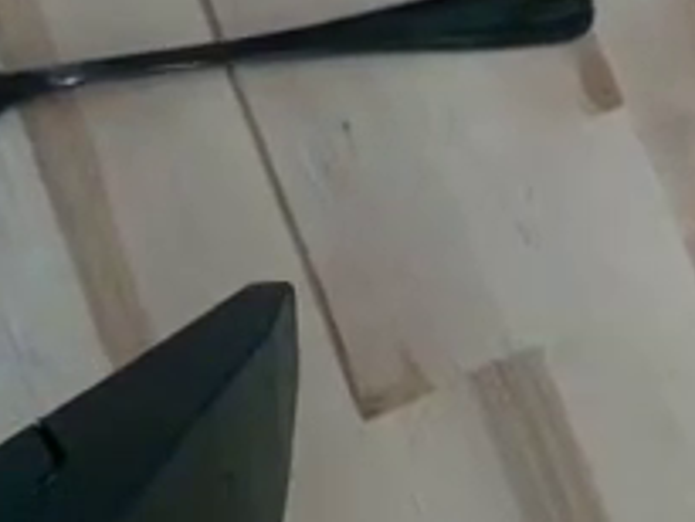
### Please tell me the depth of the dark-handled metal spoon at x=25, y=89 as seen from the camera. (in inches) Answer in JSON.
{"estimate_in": 9.1}

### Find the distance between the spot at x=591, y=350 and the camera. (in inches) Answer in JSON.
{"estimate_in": 9.9}

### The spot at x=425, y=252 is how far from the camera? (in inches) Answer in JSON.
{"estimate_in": 9.7}

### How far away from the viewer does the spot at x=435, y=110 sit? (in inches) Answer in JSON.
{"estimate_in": 9.9}

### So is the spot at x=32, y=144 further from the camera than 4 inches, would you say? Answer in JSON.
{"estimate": true}

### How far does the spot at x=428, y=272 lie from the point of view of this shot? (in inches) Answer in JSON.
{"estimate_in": 9.7}

